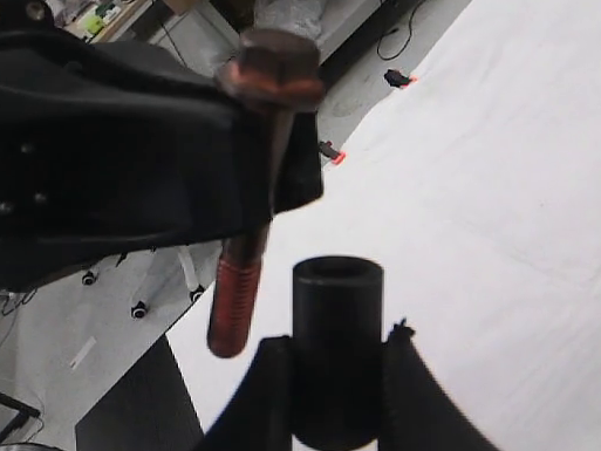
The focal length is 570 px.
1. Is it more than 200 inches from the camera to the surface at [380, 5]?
no
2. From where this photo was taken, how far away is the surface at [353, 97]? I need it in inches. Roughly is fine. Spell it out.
ninety-six inches
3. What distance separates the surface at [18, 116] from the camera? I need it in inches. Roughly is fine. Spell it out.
four inches
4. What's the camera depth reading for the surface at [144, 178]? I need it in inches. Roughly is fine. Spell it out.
four inches
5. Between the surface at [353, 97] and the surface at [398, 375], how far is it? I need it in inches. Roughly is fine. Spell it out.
ninety-five inches
